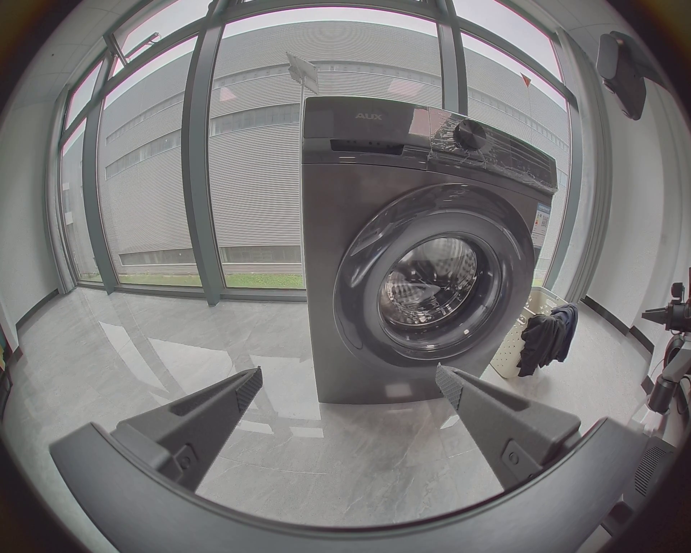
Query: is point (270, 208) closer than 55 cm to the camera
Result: no
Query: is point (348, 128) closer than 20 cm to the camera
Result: no
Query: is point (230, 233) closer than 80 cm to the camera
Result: no
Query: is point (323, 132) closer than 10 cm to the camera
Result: no
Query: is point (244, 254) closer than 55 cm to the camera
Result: no
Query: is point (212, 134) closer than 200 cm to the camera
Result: yes
